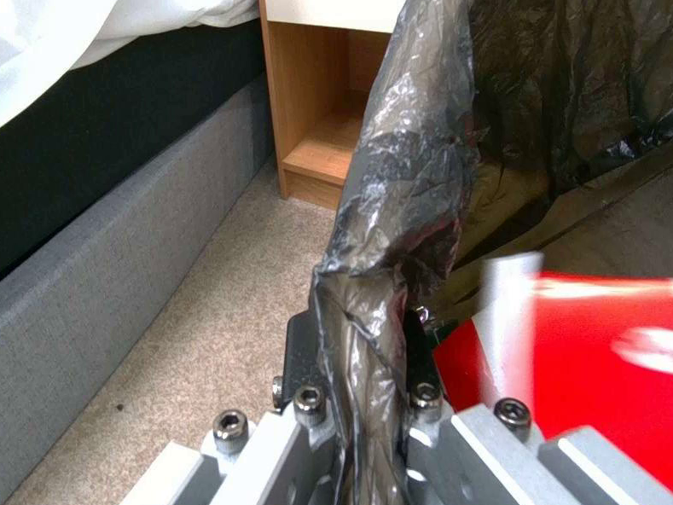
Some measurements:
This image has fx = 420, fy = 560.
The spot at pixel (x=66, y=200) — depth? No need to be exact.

16 inches

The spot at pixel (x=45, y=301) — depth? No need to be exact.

15 inches

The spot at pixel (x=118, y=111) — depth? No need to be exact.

17 inches

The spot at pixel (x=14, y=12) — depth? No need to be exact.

11 inches

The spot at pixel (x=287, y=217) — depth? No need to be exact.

29 inches

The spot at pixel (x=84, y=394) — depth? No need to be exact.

18 inches

